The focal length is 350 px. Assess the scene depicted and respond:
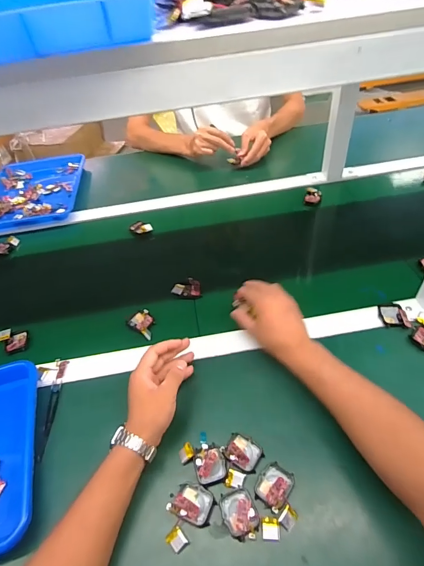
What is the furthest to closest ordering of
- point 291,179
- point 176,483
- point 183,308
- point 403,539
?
point 291,179 > point 183,308 > point 176,483 > point 403,539

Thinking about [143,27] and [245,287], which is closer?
[143,27]

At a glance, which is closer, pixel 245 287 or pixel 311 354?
pixel 311 354

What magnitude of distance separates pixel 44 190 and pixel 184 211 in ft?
1.287

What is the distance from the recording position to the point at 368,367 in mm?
507

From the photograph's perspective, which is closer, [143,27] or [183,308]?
[143,27]

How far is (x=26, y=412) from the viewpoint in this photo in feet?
1.612

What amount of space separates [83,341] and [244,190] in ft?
1.681

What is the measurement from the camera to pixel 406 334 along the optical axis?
547mm

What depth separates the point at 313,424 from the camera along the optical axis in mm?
460

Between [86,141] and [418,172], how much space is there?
2.182 meters

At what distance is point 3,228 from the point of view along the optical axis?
2.763ft

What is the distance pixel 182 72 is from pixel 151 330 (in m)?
0.395

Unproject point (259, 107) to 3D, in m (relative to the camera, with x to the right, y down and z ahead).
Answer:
(0.149, -0.547, 1.107)

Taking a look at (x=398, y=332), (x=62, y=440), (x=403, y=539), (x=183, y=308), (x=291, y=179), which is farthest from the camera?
(x=291, y=179)

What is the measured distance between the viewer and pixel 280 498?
0.406m

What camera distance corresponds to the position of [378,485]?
0.400 m

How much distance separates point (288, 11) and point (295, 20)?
16mm

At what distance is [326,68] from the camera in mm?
335

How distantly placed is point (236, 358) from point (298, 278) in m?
0.771

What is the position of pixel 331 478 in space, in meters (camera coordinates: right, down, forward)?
(0.143, 0.233, 0.424)

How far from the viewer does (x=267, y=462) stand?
0.445 m

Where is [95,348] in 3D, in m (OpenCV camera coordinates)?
(-0.201, 0.113, 0.612)
